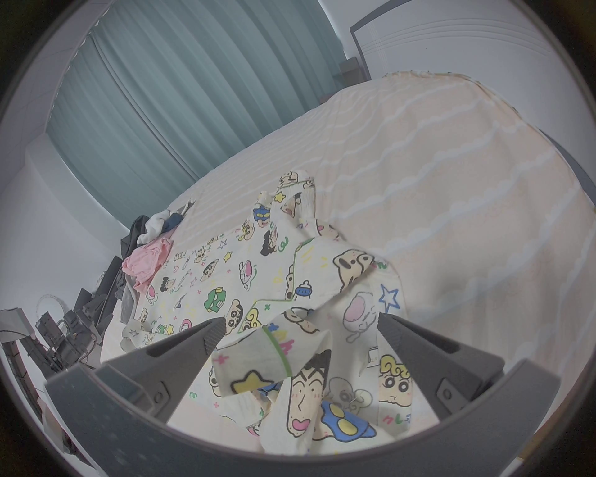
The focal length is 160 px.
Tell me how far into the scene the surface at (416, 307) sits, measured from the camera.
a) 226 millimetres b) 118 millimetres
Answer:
b) 118 millimetres
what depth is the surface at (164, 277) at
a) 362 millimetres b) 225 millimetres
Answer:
a) 362 millimetres
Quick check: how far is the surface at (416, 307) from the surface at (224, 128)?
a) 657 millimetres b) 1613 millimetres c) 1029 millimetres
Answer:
b) 1613 millimetres
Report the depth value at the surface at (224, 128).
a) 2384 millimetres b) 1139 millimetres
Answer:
b) 1139 millimetres
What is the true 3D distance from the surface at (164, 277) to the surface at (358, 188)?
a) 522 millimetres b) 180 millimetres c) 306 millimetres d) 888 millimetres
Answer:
a) 522 millimetres
